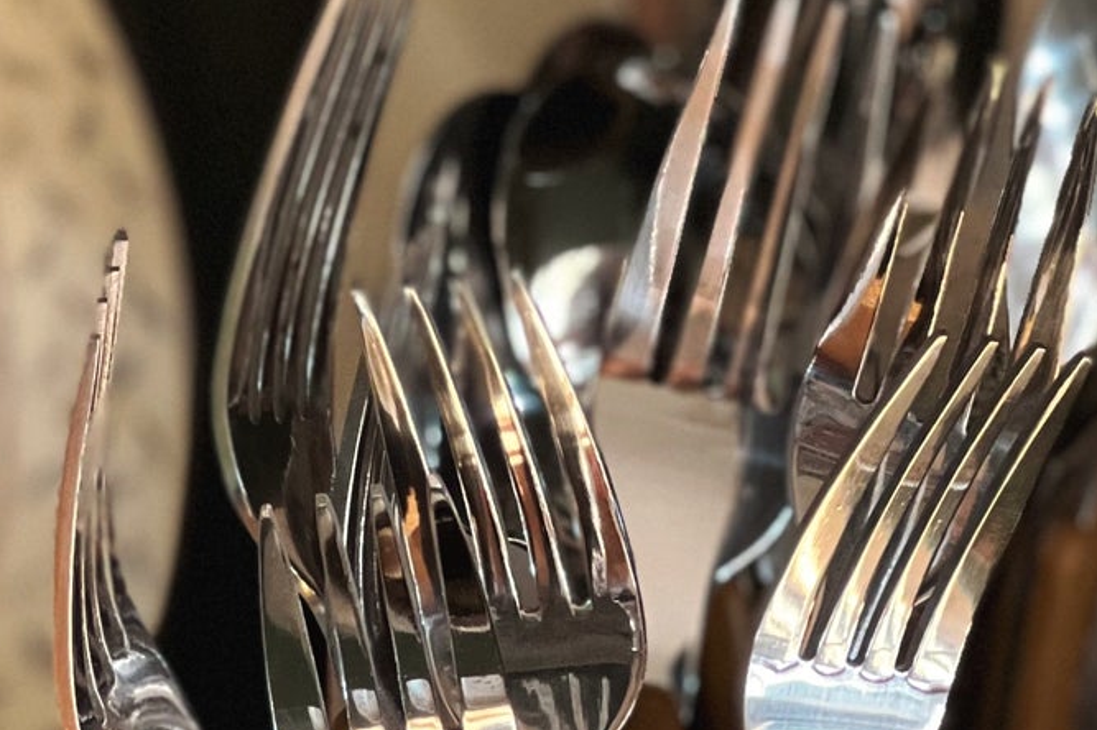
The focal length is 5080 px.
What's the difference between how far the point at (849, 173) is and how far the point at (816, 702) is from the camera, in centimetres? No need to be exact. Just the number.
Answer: 10
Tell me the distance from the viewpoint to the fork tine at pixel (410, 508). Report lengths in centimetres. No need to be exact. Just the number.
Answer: 62
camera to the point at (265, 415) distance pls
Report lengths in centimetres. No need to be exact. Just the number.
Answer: 66
